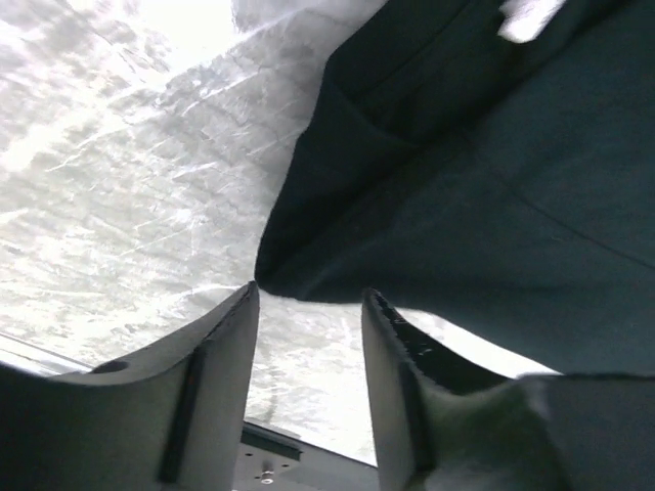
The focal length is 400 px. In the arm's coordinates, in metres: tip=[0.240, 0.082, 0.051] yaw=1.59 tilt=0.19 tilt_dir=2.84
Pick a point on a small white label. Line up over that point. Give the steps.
Small white label: at (527, 15)
Where the gripper would land: (308, 242)
Error right in the picture ≈ 0.066 m
Error up in the picture ≈ 0.088 m
Picture right, in the arm's axes = (cos(yaw), sin(yaw)) = (cos(1.59), sin(1.59)) = (-0.019, 1.000)
Picture up, in the arm's axes = (-sin(yaw), cos(yaw)) = (-1.000, -0.019)
Move = error right × picture right + error up × picture up = 0.066 × (-0.019, 1.000) + 0.088 × (-1.000, -0.019) = (-0.089, 0.064) m
Target = tip + move = (0.240, 0.082) + (-0.089, 0.064) = (0.151, 0.146) m
Distance to move = √((-0.089)² + 0.064²) = 0.110 m
Lined up before moving (within 0.02 m)? 0.110 ≥ 0.02, so no
